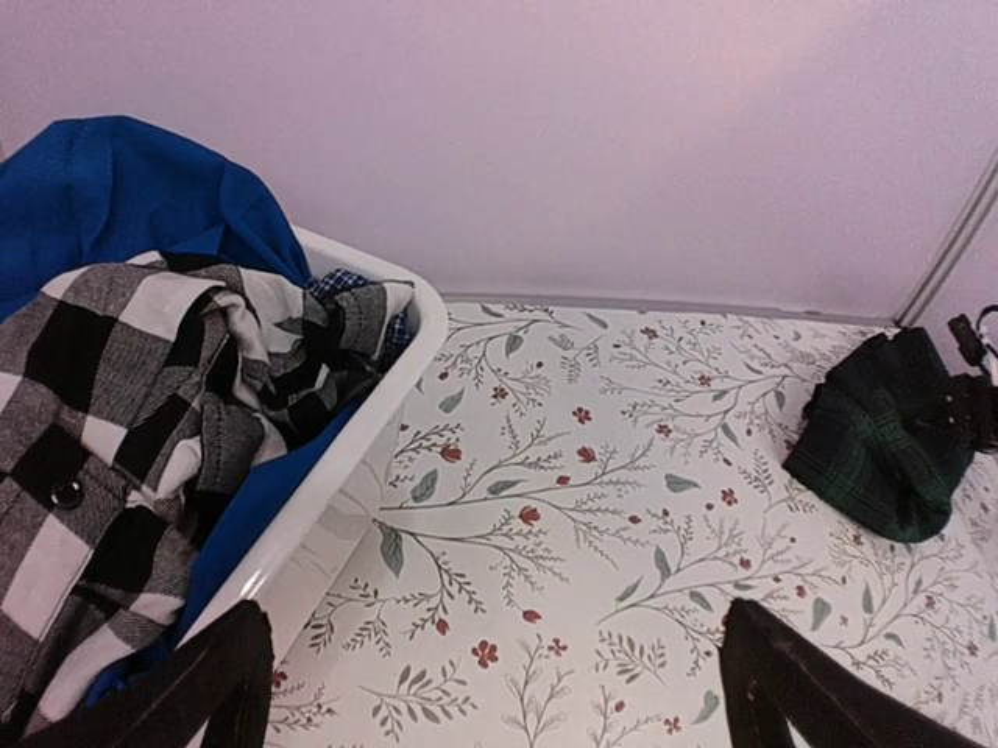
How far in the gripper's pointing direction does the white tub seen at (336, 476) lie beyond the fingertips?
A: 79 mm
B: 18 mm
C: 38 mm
A
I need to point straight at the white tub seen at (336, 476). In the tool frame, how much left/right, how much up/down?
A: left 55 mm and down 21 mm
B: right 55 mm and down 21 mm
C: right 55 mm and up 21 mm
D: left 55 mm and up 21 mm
A
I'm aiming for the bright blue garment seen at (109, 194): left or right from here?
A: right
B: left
B
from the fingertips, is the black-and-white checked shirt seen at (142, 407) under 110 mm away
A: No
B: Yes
A
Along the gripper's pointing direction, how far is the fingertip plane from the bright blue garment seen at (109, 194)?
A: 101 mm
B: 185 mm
B
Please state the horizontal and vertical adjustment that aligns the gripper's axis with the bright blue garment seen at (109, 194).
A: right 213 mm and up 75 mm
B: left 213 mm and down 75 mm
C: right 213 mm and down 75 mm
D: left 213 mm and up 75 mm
D
